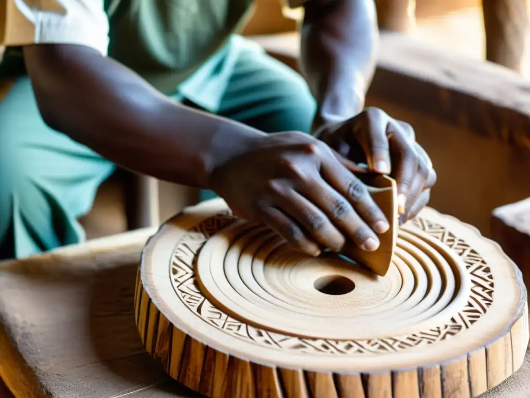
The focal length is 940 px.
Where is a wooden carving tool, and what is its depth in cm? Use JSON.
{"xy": [385, 239], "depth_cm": 88.5}
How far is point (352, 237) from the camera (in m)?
0.885
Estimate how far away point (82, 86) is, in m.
0.949
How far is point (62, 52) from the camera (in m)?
0.952
